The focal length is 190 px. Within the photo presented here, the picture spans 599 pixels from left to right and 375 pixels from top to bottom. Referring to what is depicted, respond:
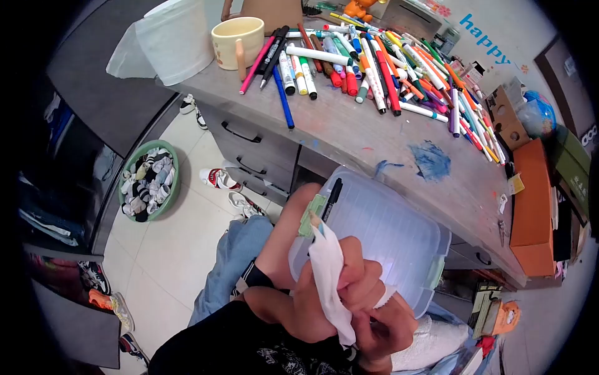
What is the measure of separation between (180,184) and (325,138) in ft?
3.448

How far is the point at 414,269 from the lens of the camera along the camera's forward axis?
316 millimetres

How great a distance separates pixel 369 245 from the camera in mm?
310

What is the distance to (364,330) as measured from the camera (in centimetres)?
15.9

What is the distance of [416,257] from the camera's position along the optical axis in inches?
12.76

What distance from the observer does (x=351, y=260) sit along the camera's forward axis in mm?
129

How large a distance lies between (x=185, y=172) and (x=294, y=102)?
1.002m

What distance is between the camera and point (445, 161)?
0.935ft

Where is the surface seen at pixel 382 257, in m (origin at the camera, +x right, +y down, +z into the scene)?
(0.124, 0.111, 0.308)

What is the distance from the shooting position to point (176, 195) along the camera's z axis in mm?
942

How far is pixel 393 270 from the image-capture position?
12.07 inches

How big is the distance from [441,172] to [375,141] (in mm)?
136

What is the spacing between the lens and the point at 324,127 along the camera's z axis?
0.831ft

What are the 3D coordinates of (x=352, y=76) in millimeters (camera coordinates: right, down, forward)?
(70, -203, 281)

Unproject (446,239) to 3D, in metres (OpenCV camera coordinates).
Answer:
(0.299, 0.100, 0.341)
